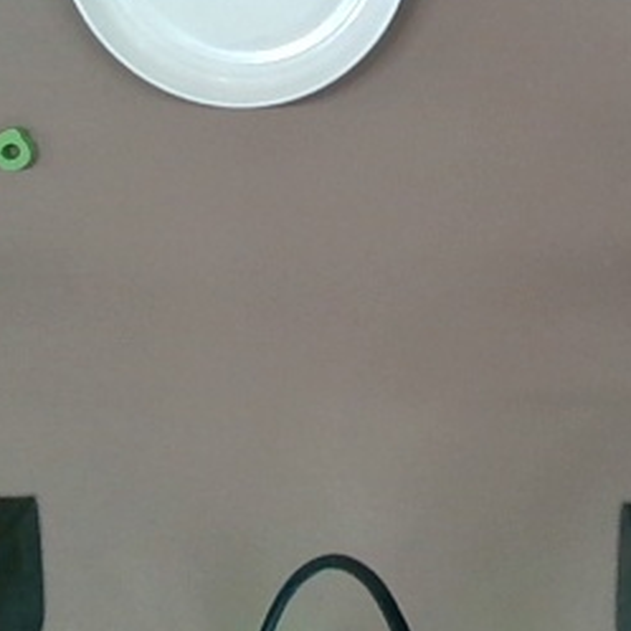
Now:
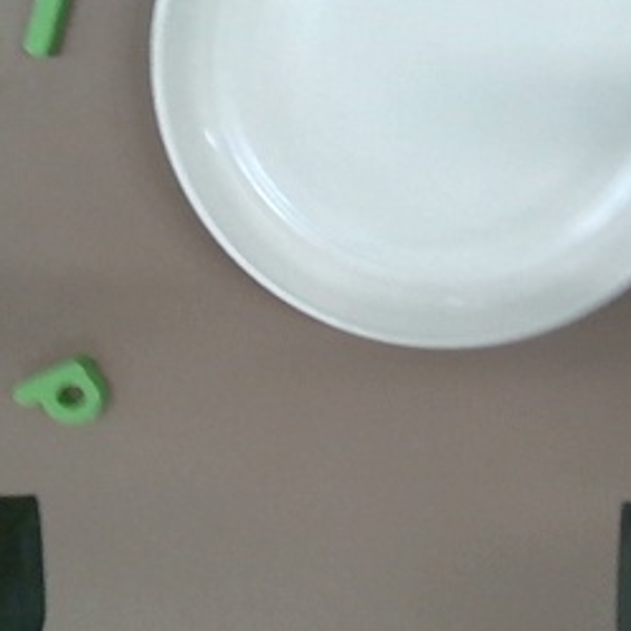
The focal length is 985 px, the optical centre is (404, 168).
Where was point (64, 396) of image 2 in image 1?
[6, 152]
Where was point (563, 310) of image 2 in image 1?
[316, 83]
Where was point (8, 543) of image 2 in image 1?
on the gripper
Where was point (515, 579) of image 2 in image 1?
[306, 277]
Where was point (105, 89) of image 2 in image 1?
out of view
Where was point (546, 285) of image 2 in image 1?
[308, 70]
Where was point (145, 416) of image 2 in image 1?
[60, 167]
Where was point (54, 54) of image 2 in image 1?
out of view
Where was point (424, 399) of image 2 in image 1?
[240, 152]
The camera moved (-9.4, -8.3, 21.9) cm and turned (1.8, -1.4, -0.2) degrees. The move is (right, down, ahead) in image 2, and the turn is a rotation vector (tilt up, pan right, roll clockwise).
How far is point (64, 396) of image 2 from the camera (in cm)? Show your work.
In image 1: (6, 152)
Lens distortion: small
Corrected for the turn = (6, 152) rotated by (-1.8, 1.4, 0.2) degrees = (34, 182)
Parallax in y = 182 - 396 = -214 px
Pixels from centre = 182 - 168 = 14 px
Depth = (focal length * move down - pixels from centre * move ahead) / parallax = (985 * (-8.3) - 14 * 21.9) / (-214) = (-8175.5 - 306.6) / (-214) = -8482.1 / (-214) = 39.6 cm
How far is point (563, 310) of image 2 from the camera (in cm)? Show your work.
In image 1: (316, 83)
Lens distortion: small
Corrected for the turn = (316, 83) rotated by (-1.8, 1.4, 0.2) degrees = (341, 114)
Parallax in x = 341 - 563 = -222 px
Pixels from centre = 341 - 404 = -63 px
Depth = (focal length * move right - pixels from centre * move ahead) / parallax = (985 * (-9.4) - (-63) * 21.9) / (-222) = (-9259 - (-1379.7)) / (-222) = -7879.3 / (-222) = 35.5 cm
